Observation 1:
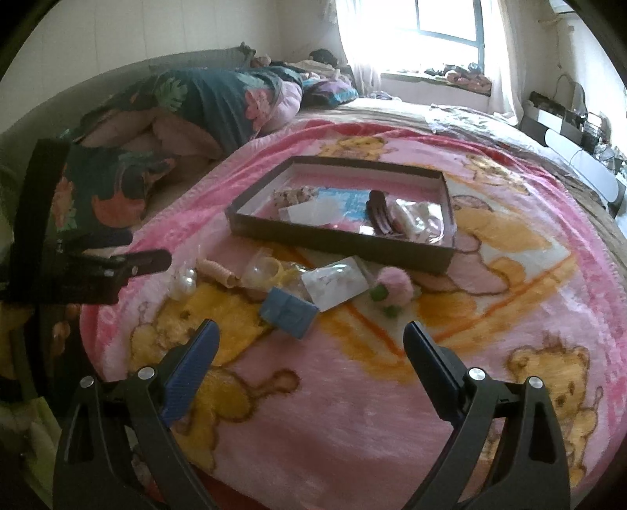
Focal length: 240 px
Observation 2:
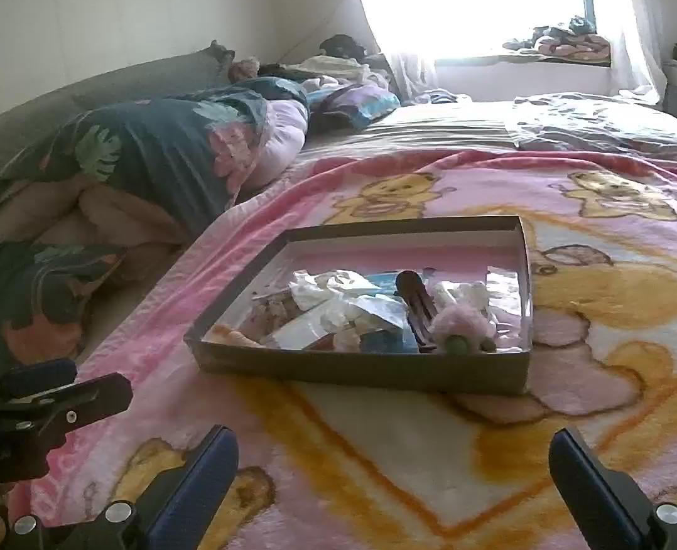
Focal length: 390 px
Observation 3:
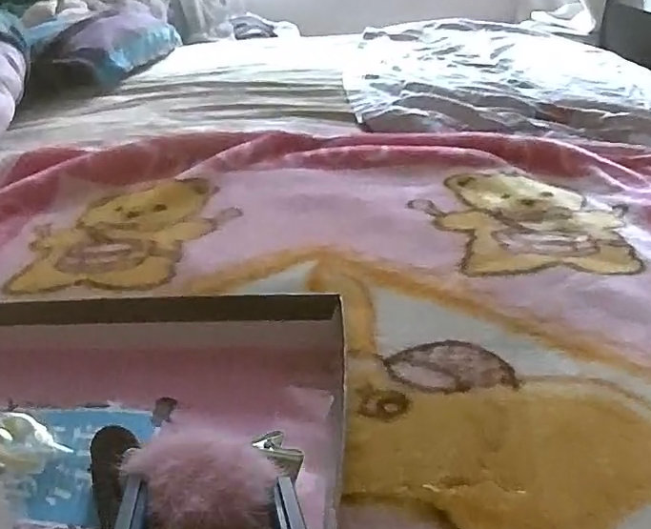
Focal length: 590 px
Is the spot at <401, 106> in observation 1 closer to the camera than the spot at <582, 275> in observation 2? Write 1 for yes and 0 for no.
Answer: 0
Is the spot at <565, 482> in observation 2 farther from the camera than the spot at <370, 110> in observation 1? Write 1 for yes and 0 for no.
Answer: 0
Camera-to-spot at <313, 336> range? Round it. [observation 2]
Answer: 33 centimetres
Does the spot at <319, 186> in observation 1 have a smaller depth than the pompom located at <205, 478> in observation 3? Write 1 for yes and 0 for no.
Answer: 0
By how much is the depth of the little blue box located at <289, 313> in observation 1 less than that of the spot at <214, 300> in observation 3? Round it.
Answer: 16 centimetres
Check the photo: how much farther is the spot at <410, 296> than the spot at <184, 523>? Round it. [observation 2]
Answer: 27 centimetres
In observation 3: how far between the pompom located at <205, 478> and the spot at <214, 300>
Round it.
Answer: 24 centimetres
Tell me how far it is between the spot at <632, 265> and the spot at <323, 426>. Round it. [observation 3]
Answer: 31 centimetres
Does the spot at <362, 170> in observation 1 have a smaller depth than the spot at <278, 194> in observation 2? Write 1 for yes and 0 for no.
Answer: 1
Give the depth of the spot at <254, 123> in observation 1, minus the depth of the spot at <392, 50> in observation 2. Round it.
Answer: -184 centimetres
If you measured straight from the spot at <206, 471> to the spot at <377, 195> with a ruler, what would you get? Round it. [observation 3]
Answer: 46 centimetres
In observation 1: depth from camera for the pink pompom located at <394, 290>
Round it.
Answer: 20 centimetres
